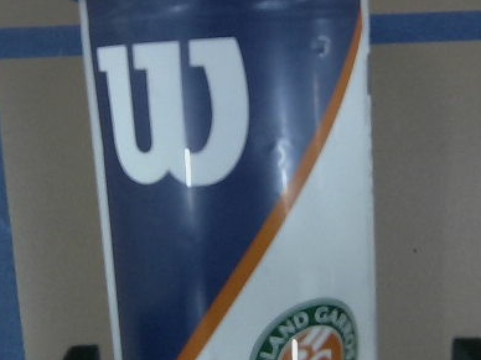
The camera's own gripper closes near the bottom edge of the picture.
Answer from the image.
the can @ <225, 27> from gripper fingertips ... 0.094m
